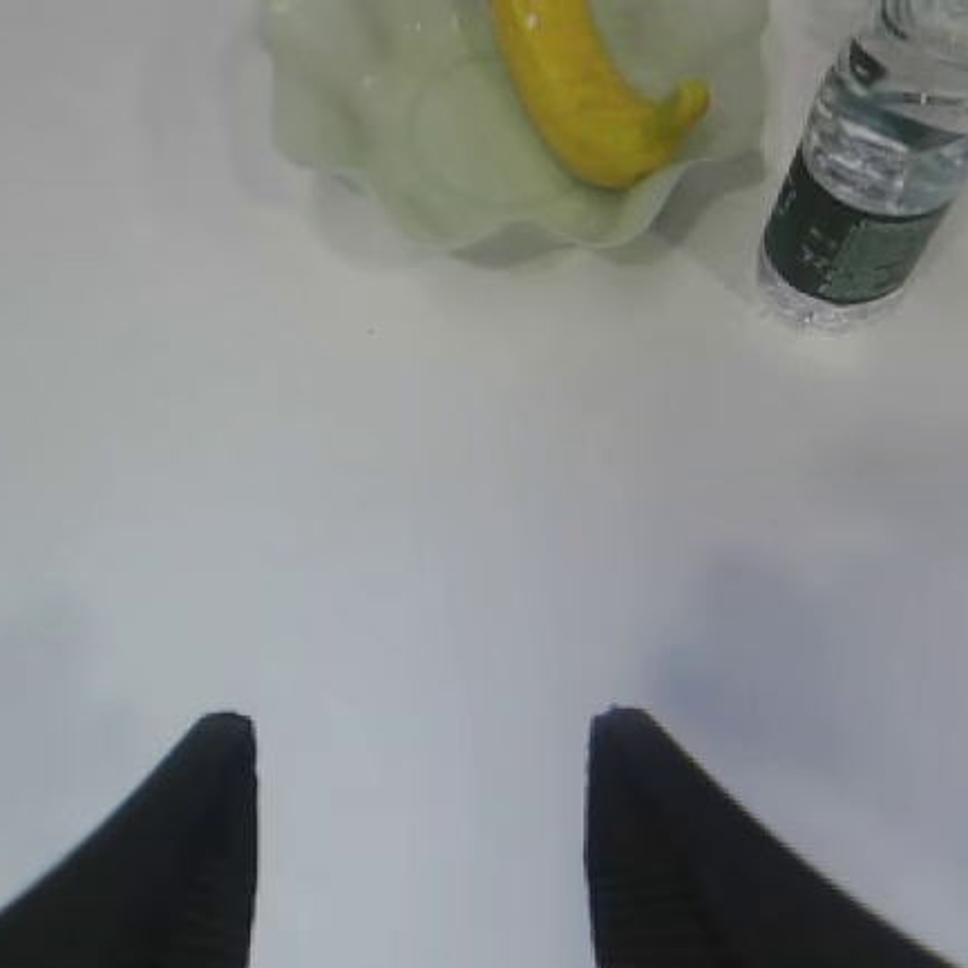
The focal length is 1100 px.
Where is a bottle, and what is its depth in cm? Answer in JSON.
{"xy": [906, 110], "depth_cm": 36.1}
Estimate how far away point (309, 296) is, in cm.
48.4
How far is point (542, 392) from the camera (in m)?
0.46
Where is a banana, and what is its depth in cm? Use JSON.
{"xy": [609, 133], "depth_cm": 45.6}
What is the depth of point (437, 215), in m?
0.49
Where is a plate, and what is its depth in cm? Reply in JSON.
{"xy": [394, 99], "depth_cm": 52.1}
